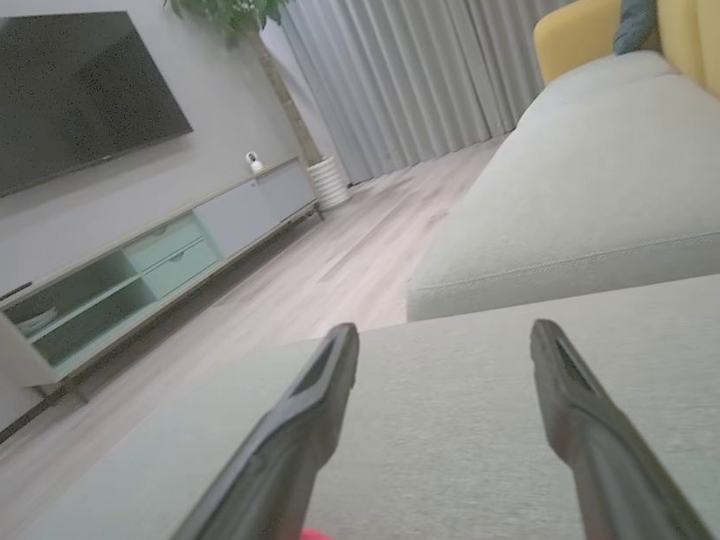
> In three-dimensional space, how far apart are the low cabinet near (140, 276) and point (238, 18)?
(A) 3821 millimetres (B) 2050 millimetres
B
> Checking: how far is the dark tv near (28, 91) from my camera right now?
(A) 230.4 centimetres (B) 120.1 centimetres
A
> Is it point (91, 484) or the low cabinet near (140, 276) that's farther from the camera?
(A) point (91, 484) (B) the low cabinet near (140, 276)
B
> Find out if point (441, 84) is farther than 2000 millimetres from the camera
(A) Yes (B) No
A
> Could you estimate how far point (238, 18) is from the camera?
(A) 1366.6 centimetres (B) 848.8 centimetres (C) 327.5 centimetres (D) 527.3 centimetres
C
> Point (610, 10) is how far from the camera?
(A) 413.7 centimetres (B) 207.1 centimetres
B
